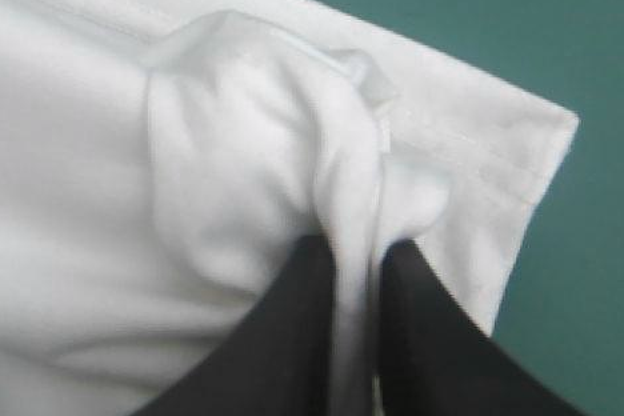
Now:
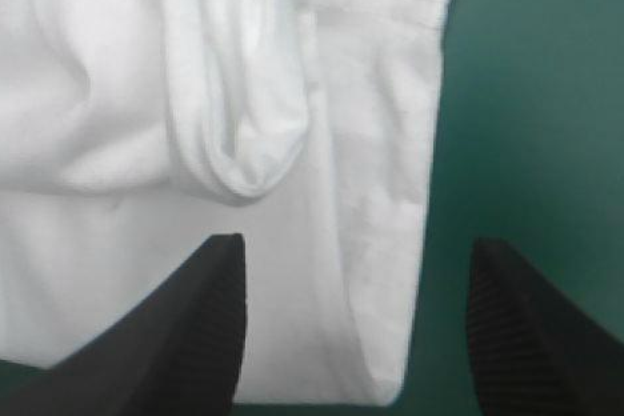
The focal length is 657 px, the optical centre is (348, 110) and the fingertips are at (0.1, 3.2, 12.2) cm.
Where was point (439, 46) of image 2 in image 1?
[527, 222]
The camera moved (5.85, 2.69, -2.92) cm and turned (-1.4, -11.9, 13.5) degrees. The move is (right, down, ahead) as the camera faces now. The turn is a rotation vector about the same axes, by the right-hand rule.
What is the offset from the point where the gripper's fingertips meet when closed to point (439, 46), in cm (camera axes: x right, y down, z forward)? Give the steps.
Same point in image 1: (527, 222)
Lens distortion: small
Corrected for the turn = (527, 222) rotated by (1.4, 11.9, -13.5) degrees = (705, 149)
Disparity in x = 705 - 439 = 266 px
Pixels from centre = 705 - 348 = 357 px
Depth = (focal length * move right - pixels from centre * move ahead) / disparity = (657 * 5.85 - 357 * (-2.92)) / 266 = (3843.45 - (-1042.44)) / 266 = 4885.89 / 266 = 18.4 cm
Right of the camera = (x - centre x) * depth / focal length = (439 - 348) * 18.4 / 657 = 2.5 cm
Down from the camera = (y - centre y) * depth / focal length = (46 - 110) * 18.4 / 657 = -1.8 cm
From the fingertips = (right, down, depth) - fingertips = (2.5, -1.8, 18.4) - (0.1, 3.2, 12.2) = (2.4, -5.0, 6.2) cm
Between the fingers? no
